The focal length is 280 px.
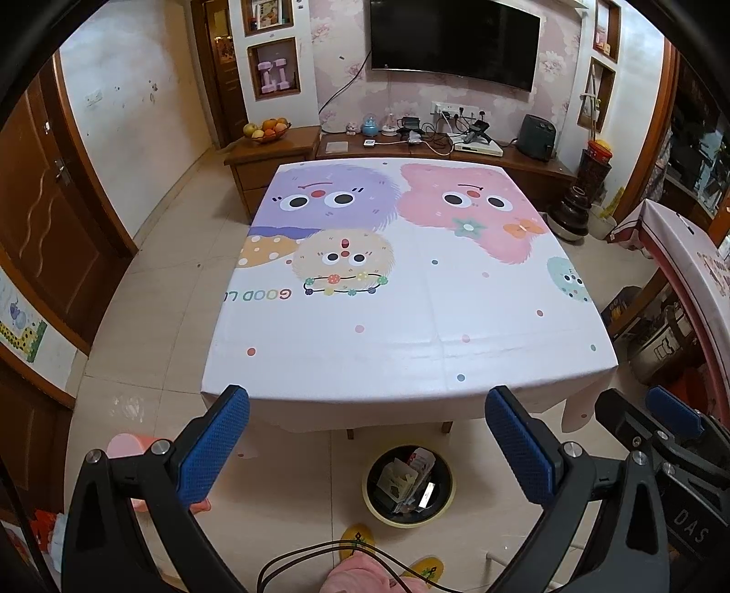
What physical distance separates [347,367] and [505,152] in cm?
182.0

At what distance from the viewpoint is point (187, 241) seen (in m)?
1.538

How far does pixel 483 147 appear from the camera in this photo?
1.387 m

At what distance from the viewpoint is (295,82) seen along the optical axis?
1.220 meters

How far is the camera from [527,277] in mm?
433

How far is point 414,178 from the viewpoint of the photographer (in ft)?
2.047

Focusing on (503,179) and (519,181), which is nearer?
(503,179)

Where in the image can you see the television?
(452,44)

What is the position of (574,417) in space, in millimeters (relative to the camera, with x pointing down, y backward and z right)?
(221, -421, 423)

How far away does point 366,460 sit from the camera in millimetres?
834

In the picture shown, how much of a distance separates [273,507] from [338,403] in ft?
2.405

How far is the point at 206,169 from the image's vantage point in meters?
2.215

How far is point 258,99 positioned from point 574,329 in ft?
6.004

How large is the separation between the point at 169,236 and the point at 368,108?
1.597 m

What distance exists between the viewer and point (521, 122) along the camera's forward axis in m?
1.445

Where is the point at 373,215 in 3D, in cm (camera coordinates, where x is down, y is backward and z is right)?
(-18.1, -53.1, 1.6)

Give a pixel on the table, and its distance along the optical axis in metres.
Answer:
(410, 319), 0.387 metres

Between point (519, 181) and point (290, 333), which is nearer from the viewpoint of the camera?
point (290, 333)

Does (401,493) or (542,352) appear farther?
(401,493)
